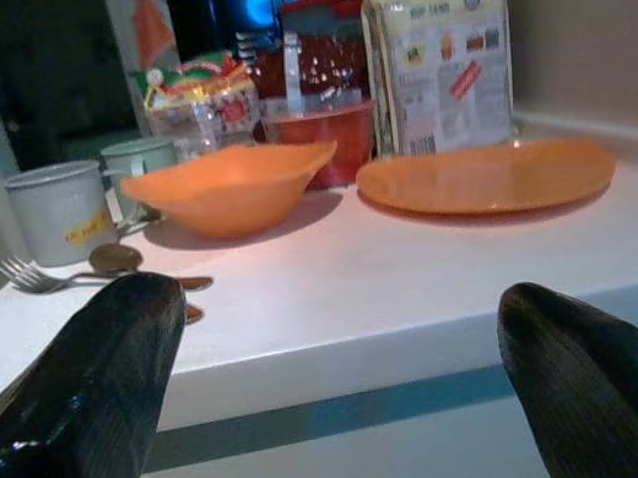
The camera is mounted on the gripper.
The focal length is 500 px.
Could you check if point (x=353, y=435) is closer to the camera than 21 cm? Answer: no
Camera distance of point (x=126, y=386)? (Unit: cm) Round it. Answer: ~7 cm
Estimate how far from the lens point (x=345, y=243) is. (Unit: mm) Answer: ~388 mm
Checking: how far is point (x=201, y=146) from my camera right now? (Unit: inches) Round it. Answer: ~24 in
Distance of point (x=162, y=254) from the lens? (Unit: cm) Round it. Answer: ~43 cm
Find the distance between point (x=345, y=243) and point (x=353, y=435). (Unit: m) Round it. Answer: ~0.15 m
